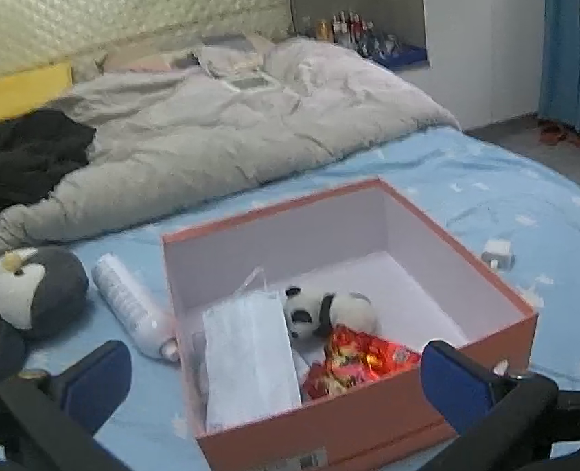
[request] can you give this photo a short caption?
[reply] open box of small items on a bed
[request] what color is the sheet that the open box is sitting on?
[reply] the sheet is light blue.
[request] Which one is deeper in the image, the white face mask located at (251, 356) or the spot located at (132, 309)?
[reply] The spot located at (132, 309)
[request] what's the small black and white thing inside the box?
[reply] it's a panda plush toy.
[request] What's the difference between how far the red packet located at (365, 353) is and how far the open orange box located at (365, 429) is from the camera?
[reply] 122 millimeters
[request] Based on this photo, what's the distance between the white face mask located at (251, 356) and the red packet located at (365, 353)?
[reply] 119 millimeters
